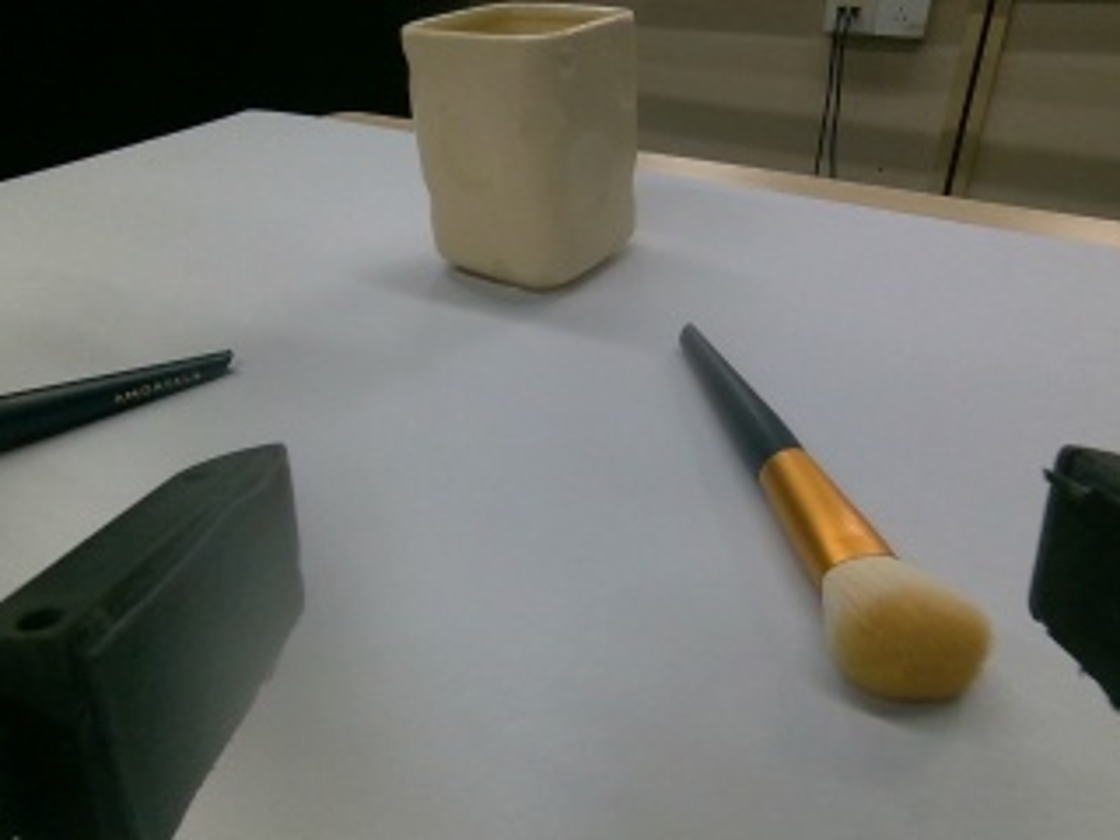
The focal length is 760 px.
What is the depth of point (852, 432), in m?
0.26
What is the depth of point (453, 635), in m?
0.19
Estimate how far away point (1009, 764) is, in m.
0.16
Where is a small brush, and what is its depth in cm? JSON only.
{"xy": [908, 631], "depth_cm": 16.7}
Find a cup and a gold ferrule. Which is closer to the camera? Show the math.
Cup: at (519, 64), depth ≈ 28.8 cm
Gold ferrule: at (834, 537), depth ≈ 19.6 cm
Comparison: 19.6 < 28.8
Closer: gold ferrule
